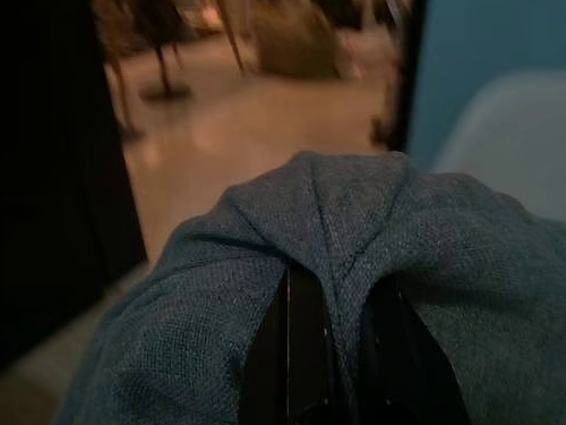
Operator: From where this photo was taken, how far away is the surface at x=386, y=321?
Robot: 8.1 cm
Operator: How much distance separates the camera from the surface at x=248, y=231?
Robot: 11.1 cm
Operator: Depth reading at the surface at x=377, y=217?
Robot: 10.0 cm
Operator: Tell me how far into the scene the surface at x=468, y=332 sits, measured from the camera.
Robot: 10.3 cm
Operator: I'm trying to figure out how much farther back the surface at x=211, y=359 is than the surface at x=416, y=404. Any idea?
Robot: 2.9 cm
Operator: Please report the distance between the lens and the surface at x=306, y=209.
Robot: 10.4 cm
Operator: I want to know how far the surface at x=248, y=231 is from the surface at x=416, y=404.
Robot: 5.6 cm
